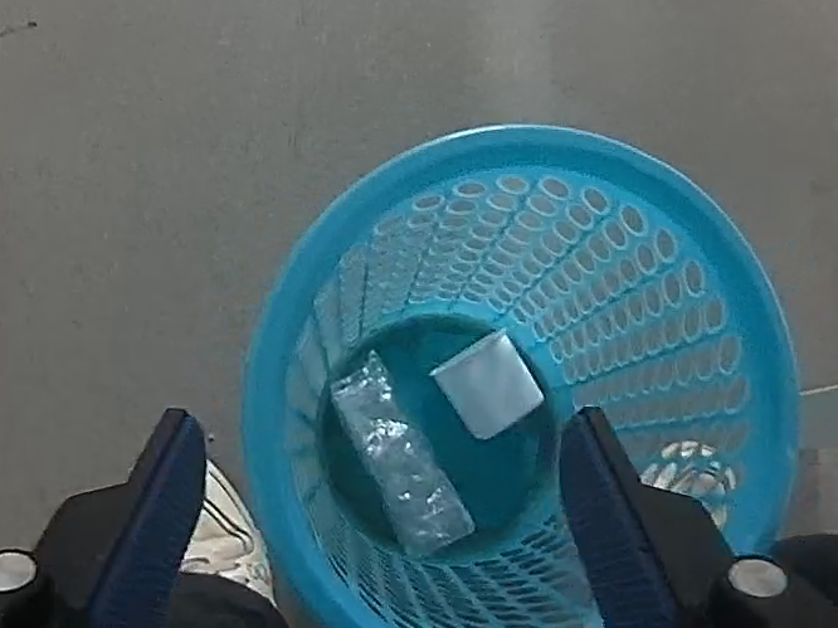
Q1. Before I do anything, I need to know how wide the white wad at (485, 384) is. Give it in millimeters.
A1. Approximately 61 millimeters.

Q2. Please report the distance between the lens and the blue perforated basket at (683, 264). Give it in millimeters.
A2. Approximately 377 millimeters.

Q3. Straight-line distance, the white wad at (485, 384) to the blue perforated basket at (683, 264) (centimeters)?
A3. Approximately 20.6 centimeters.

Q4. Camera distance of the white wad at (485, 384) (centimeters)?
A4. Approximately 54.3 centimeters.

